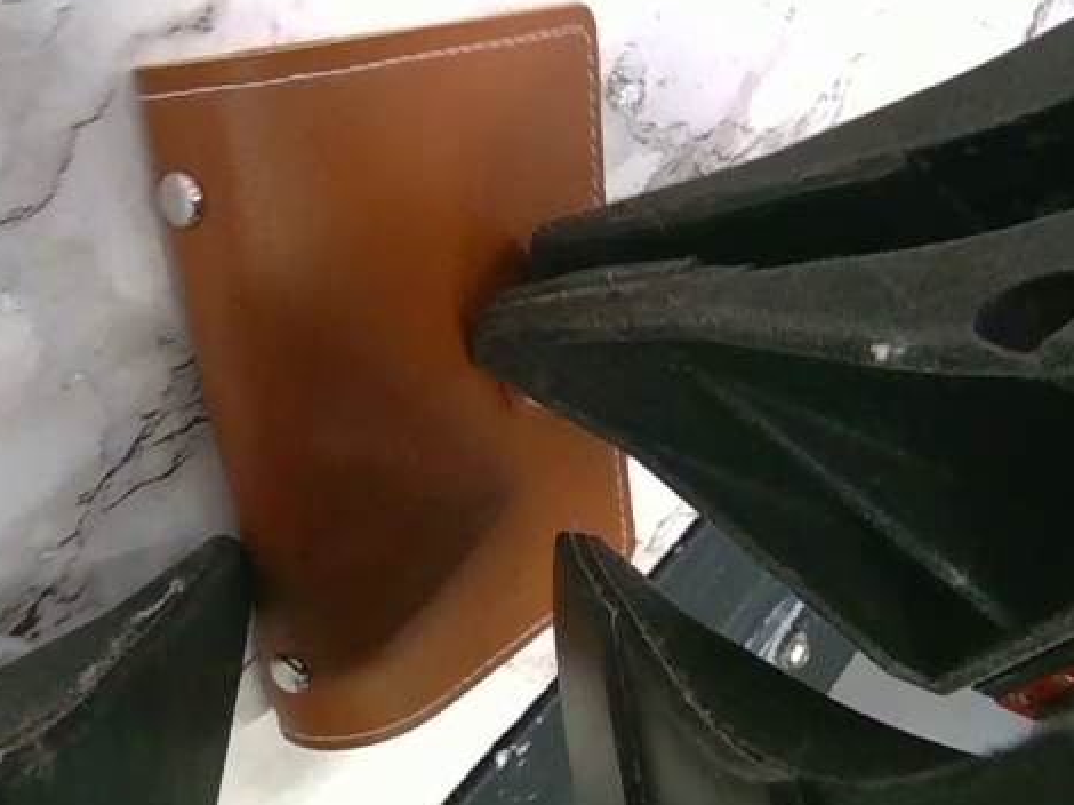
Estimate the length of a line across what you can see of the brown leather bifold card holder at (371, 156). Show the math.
Actual size ~ 10.5 cm
Edges: (362, 37), (460, 693)
Size in pixels = sqrt((460 - 362)**2 + (693 - 37)**2) = 663 px
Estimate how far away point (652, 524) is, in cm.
23.7
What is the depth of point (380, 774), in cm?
19.2
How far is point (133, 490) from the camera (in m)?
0.138
